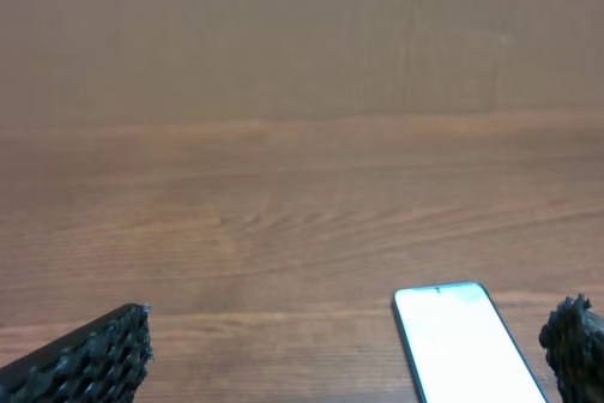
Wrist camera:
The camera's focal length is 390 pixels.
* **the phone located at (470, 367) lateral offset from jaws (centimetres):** right: 9
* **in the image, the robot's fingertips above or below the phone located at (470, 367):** above
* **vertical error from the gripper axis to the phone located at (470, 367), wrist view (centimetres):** down: 15
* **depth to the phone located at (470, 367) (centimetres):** 26
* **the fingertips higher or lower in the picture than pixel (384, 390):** higher
